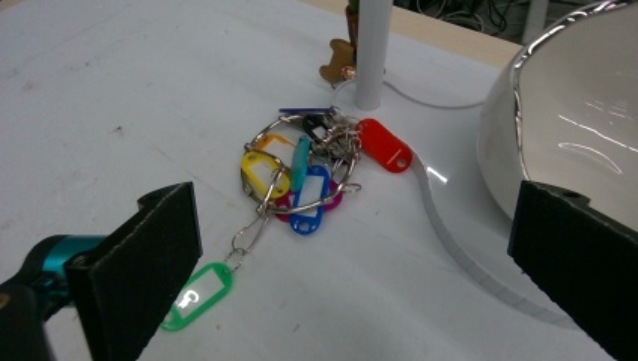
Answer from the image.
Report the depth value at the point at (324,167). In m, please. A rough figure will do.
0.22 m.
the point at (247,18) or the point at (274,83) nearer to camera
The point at (274,83).
Find the depth of the point at (577,265). In m, please. A rough figure will do.
0.07 m.
Checking: how far is the point at (574,160) from my camera right now? In m, please. A rough figure will do.
0.20 m.
what depth is the point at (530,109) at
In m, please. A rough figure will do.
0.19 m.
Kindly provide the distance between the point at (355,286) and the point at (247,18). In m, please. A rough figure will do.
0.31 m.
